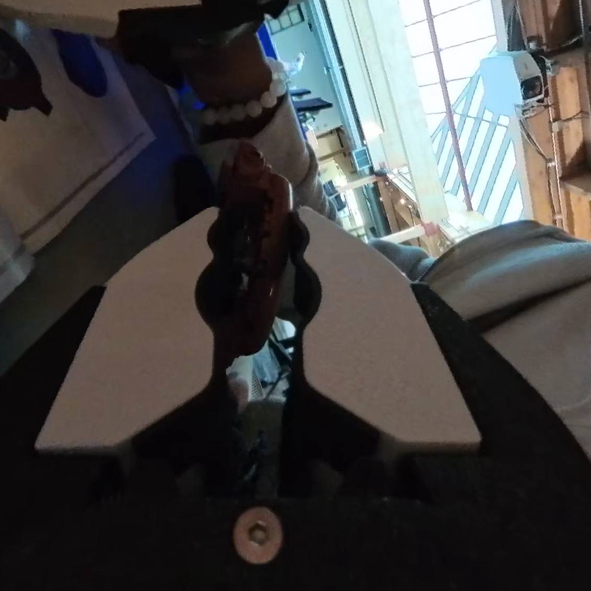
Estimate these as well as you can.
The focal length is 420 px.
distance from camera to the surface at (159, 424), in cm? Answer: About 6.8 cm from the camera.
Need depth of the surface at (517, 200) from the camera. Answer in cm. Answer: Roughly 512.8 cm.
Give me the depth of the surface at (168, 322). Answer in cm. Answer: 8.4 cm.
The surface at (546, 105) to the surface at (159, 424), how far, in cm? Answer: It comes to 458.6 cm.
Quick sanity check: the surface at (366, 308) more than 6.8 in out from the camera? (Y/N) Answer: N
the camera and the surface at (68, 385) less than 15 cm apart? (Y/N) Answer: Y
